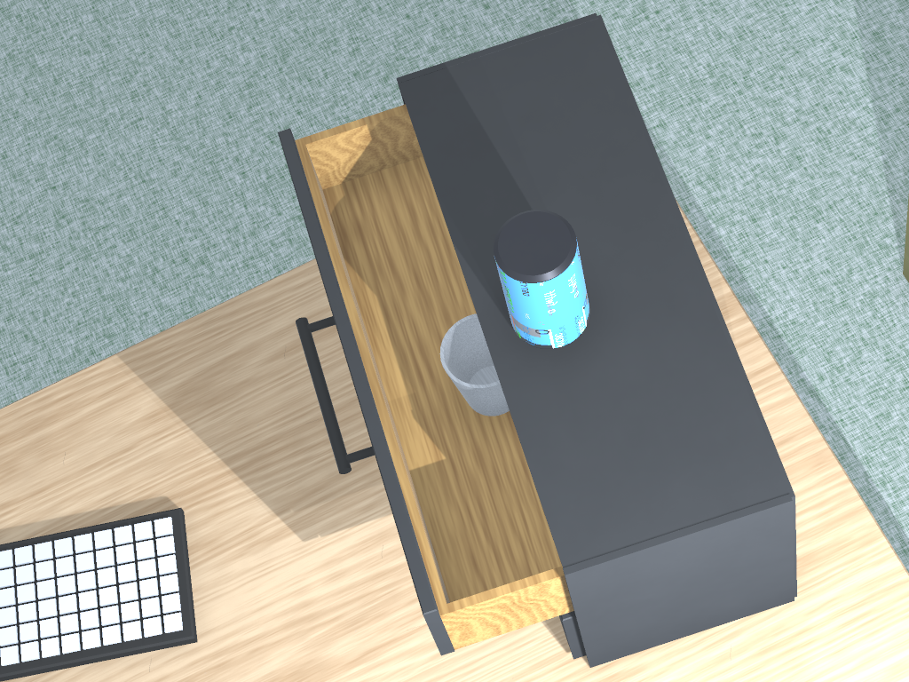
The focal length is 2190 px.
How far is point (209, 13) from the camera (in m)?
3.133
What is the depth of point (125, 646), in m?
1.969
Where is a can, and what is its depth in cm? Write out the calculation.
Position in the image: (542, 278)
Edges: (502, 289), (581, 269)
Apparent span = √((581 - 502)² + (289 - 269)²) = 81 px
Actual span ≈ 6.5 cm
Depth = focal length · actual span / apparent span = 2190 · 6.5 / 81 = 175.7 cm
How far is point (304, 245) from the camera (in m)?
2.931
